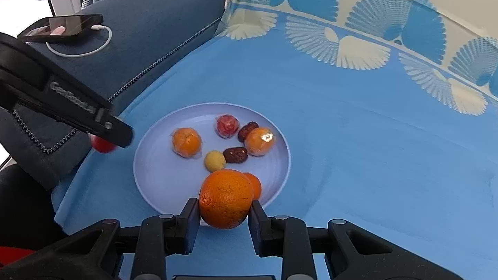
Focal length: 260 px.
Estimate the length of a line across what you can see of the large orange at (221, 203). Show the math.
Physical size ≈ 3.4 cm
Edges: (208, 223), (243, 172)
Size in pixels = √((243 − 208)² + (223 − 172)²) = 62 px
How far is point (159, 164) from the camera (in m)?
0.333
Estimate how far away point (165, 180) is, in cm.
31.8
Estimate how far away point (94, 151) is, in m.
0.335
